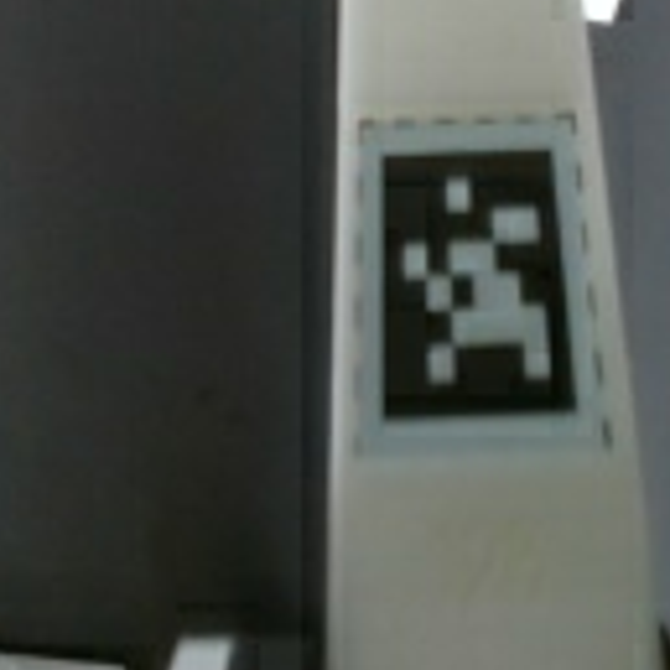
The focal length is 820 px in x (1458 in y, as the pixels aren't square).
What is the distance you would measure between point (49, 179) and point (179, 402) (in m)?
0.08

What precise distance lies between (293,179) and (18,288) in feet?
0.33

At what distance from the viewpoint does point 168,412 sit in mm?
328

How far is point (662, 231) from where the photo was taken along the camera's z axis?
268 mm

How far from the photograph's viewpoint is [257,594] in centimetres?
40.0

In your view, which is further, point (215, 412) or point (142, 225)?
point (215, 412)

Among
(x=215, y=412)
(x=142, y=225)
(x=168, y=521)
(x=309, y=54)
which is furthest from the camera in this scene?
(x=168, y=521)

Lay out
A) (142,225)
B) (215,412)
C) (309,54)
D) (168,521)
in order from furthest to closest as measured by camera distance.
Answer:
(168,521), (215,412), (142,225), (309,54)

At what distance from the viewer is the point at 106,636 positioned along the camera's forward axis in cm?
42.3

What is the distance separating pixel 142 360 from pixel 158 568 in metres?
0.09

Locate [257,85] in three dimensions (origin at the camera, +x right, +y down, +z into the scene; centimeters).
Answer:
(-2.3, -4.2, 24.5)

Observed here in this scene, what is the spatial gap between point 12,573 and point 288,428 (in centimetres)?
14.3

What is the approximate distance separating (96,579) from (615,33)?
0.28 meters

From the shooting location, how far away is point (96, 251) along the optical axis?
0.932 ft

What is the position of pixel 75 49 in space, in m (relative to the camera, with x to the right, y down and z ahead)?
(-0.073, -0.046, 0.242)

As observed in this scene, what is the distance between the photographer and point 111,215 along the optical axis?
10.83 inches

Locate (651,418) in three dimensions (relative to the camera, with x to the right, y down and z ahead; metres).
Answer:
(0.128, 0.019, 0.322)

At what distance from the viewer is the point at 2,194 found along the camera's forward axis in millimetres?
273

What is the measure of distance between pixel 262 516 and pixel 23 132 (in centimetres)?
14.6

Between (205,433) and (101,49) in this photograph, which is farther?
(205,433)

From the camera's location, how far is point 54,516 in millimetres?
368

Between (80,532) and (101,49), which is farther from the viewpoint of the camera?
(80,532)

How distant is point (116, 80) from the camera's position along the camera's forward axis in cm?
24.7
